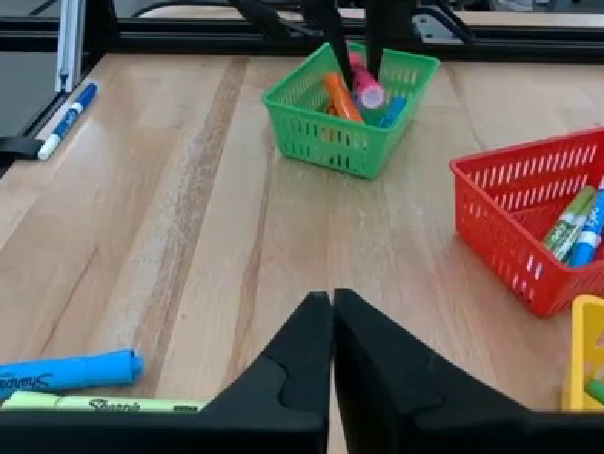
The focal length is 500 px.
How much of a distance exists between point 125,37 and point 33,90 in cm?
200.1

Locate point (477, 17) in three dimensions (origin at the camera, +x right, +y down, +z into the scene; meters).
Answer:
(0.232, -0.277, 0.669)

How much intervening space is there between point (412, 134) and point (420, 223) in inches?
4.98

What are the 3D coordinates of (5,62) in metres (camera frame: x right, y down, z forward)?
(-1.522, -0.844, 2.465)

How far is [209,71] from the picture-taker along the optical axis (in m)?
0.56

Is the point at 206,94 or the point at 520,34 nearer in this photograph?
the point at 206,94

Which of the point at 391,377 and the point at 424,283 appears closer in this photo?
the point at 391,377

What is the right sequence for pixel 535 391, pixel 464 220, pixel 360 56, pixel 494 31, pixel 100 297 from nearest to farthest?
pixel 535 391 → pixel 100 297 → pixel 464 220 → pixel 360 56 → pixel 494 31

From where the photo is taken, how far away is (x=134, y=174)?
41.0 centimetres

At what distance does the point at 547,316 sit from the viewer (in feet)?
1.03

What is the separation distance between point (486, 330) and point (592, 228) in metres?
0.11

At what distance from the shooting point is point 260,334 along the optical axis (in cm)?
29.5

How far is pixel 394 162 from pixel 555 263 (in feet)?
0.60

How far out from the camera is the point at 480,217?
32.7 cm

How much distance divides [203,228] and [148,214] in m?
0.05

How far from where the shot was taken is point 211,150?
1.447ft

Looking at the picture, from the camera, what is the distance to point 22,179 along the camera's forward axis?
402 mm

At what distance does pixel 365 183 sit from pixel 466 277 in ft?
0.38

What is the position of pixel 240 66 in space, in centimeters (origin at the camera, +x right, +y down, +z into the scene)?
(-7.1, -18.4, 57.0)

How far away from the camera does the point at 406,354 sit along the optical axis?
2.91 inches

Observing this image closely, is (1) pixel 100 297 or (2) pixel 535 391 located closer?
(2) pixel 535 391

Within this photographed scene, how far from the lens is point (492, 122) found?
0.49 m

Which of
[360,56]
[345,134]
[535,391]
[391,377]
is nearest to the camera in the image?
[391,377]
